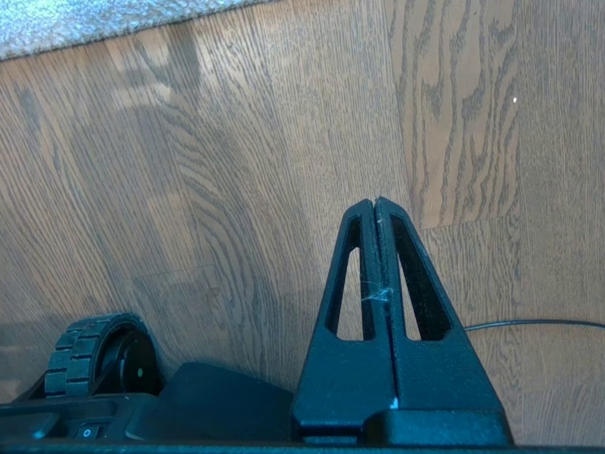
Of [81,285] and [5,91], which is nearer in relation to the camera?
[5,91]

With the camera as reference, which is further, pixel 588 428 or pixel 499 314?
pixel 588 428

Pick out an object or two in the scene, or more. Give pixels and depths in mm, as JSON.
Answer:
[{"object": "floor", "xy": [189, 190], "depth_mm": 485}]

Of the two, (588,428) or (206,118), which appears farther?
(588,428)

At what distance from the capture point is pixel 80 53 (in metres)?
0.436

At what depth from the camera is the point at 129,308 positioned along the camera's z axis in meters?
0.566

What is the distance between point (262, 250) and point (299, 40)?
0.792ft

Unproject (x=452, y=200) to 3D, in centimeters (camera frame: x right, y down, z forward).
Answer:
(17.3, -3.0, 45.4)

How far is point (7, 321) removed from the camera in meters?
0.595

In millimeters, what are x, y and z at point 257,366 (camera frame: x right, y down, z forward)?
(-63, 200, 584)

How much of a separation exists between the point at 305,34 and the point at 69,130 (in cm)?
28.0

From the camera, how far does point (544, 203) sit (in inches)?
17.48

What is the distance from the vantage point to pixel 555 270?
0.477 m

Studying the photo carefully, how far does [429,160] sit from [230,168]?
22.3 centimetres

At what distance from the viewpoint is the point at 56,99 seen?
0.458m

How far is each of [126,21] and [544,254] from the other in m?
0.525

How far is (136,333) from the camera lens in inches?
21.54

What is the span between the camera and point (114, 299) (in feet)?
1.841
